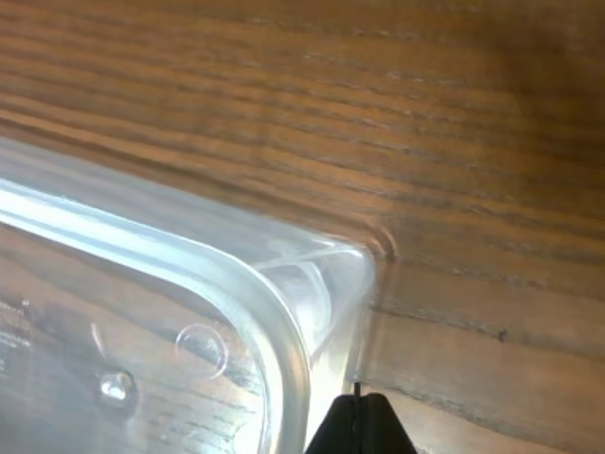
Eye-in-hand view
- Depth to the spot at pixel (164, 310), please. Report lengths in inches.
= 8
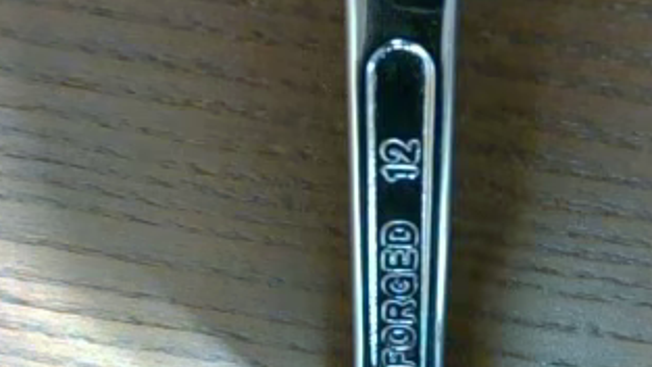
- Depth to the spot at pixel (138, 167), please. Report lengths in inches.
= 3
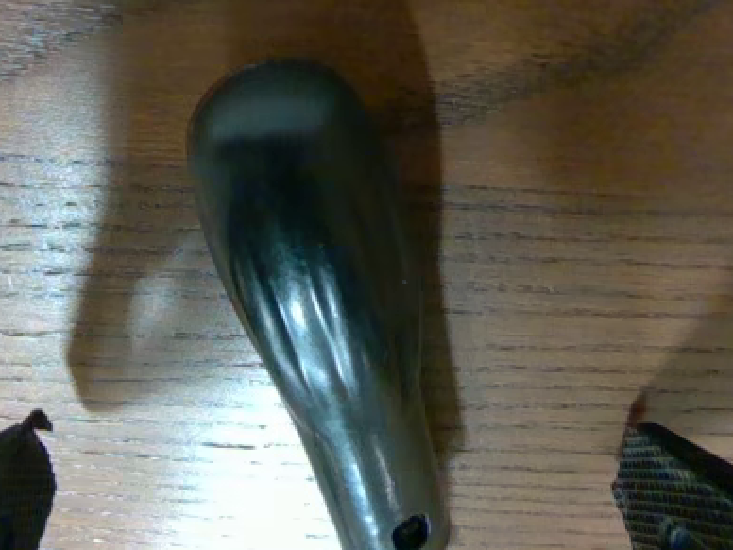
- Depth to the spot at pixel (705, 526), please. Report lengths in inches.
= 3
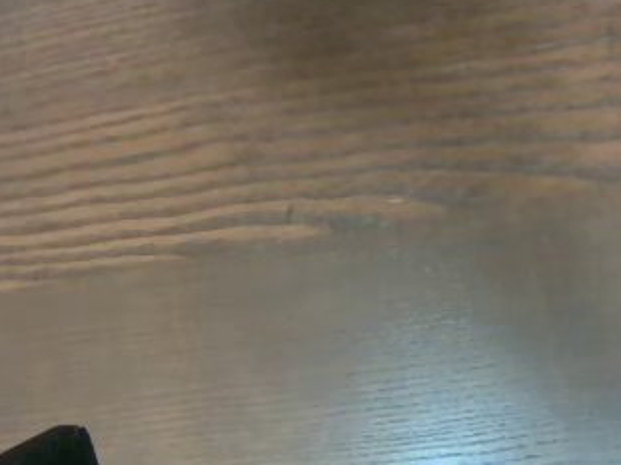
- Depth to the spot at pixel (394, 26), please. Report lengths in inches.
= 13
